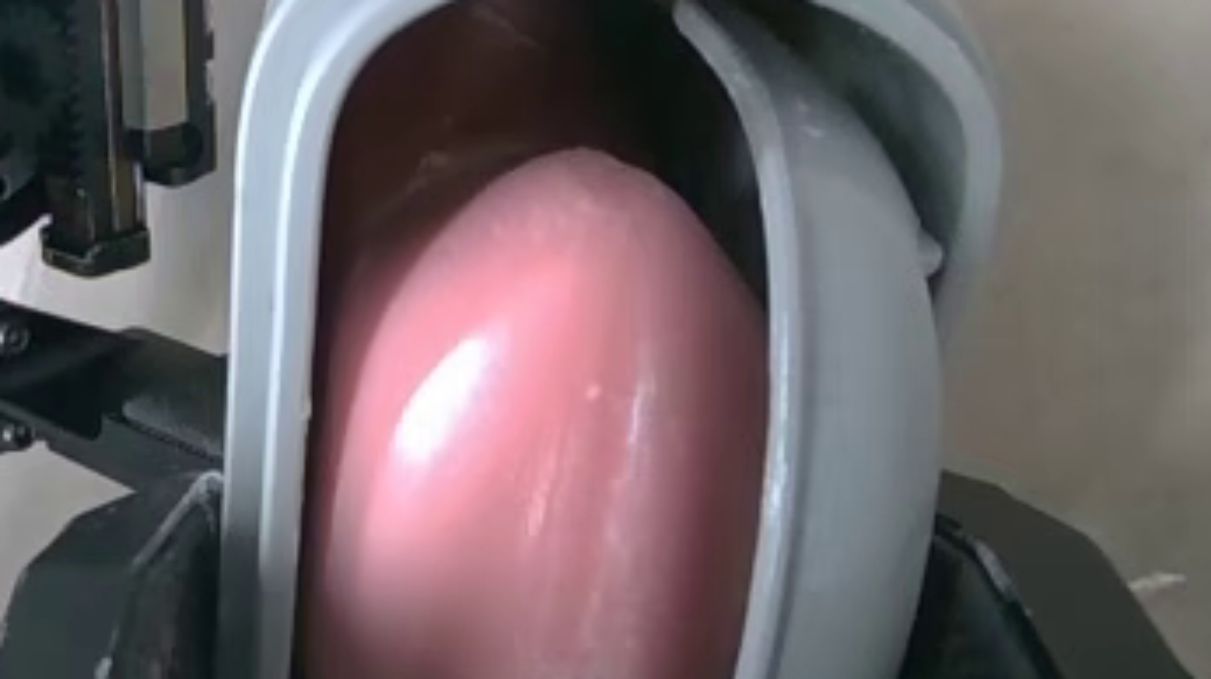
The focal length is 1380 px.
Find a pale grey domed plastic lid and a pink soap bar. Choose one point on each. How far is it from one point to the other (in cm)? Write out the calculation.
Pale grey domed plastic lid: pixel (859, 85), depth ~ 8.1 cm
Pink soap bar: pixel (547, 348), depth ~ 6.8 cm
Gap in the image plane ~ 2.6 cm
Depth gap = 8.1 - 6.8 = 1.3 cm
Straight-line distance = sqrt(gap in the image plane**2 + depth gap**2) = sqrt(2.6**2 + 1.3**2) = 2.9 cm
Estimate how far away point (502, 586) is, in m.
0.068
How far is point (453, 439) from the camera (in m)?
0.069
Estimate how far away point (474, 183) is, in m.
0.079
